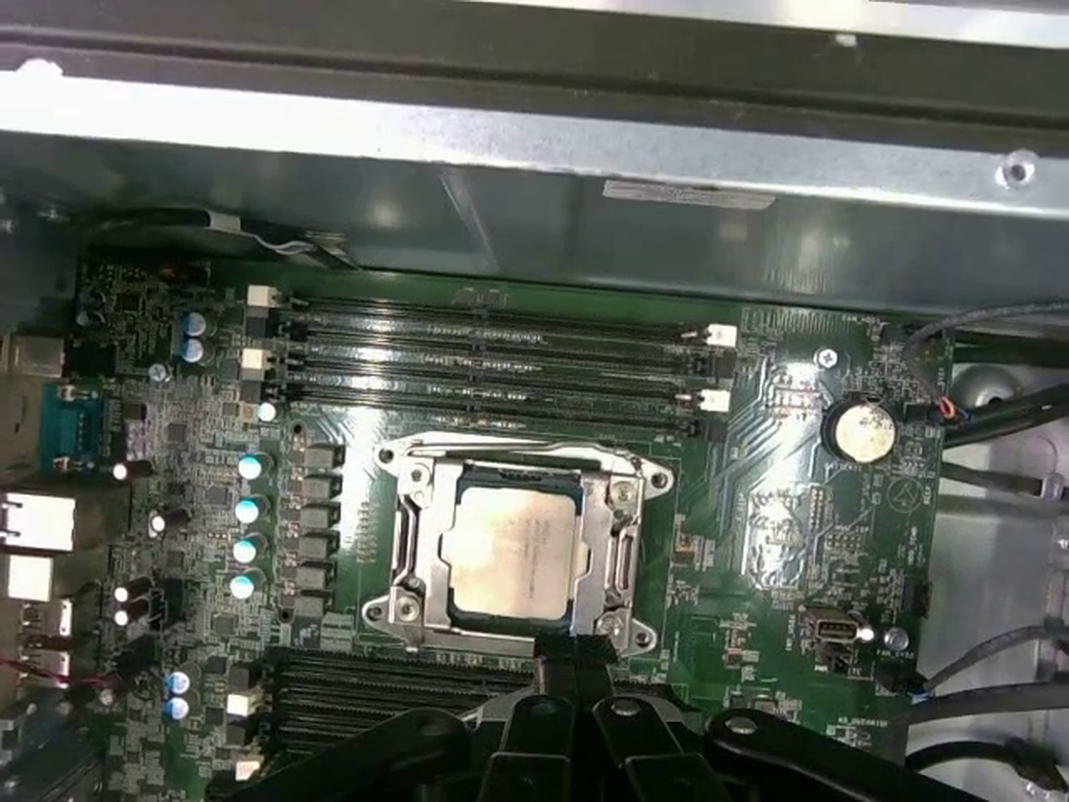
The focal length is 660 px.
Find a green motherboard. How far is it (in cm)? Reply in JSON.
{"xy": [777, 560], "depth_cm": 23.2}
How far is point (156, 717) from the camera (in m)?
0.24
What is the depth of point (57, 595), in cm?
21.4
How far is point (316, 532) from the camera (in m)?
0.23
